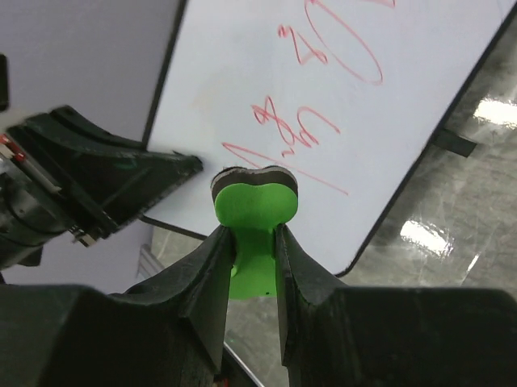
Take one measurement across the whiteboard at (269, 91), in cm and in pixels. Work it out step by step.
Actual size ≈ 20.1 cm
Endpoints: (171, 62), (428, 138)
Apparent size = √((428 - 171)² + (138 - 62)²) = 268 px
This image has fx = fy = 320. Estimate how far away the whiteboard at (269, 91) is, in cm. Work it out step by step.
Depth = focal length × actual size / apparent size = 320 × 20.1 / 268 = 24.0 cm
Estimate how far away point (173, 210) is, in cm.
26.4
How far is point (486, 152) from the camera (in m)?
0.257
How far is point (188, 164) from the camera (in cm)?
24.2
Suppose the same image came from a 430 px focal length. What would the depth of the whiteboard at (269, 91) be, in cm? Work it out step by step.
Depth = focal length × actual size / apparent size = 430 × 20.1 / 268 = 32.2 cm
